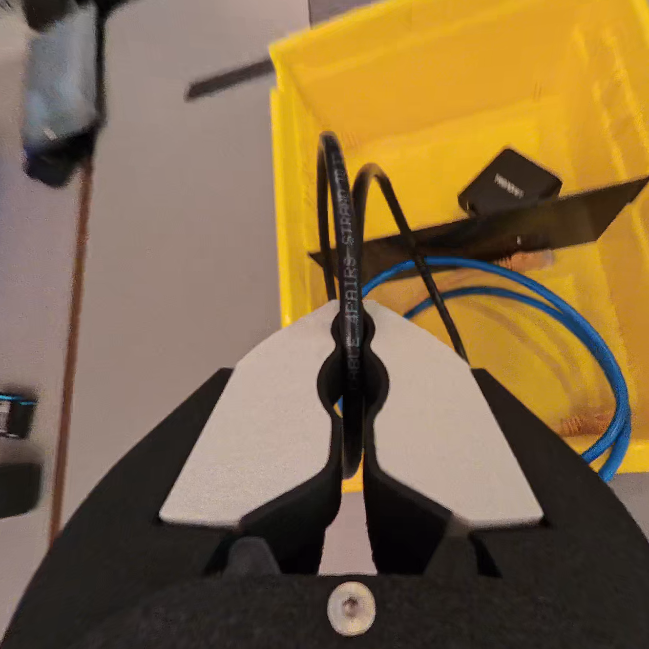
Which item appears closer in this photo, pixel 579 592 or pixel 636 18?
pixel 579 592

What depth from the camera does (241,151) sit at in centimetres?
40.6

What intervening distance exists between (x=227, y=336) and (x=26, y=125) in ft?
1.281

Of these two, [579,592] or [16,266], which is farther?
[16,266]

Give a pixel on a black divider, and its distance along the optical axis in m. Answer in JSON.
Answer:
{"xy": [589, 218], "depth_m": 0.233}

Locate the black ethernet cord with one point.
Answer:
[349,251]

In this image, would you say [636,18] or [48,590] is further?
[636,18]

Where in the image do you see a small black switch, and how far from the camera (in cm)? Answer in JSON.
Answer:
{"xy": [510, 183], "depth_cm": 27.4}

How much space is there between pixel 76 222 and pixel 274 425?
0.505m

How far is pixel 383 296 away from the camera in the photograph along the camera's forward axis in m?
0.316

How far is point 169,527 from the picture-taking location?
0.064 m

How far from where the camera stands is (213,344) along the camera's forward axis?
1.197 ft

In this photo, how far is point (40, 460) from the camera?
41.8 centimetres

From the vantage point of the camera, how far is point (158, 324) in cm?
39.2

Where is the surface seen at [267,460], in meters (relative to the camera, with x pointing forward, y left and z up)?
(0.073, 0.010, -0.025)

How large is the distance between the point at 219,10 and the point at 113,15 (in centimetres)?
16.5

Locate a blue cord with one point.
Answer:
(600, 353)

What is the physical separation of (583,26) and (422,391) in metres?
0.302

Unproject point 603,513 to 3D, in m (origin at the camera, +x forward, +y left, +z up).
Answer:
(0.059, -0.045, -0.031)

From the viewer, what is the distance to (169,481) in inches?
2.78

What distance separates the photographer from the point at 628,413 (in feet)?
0.621
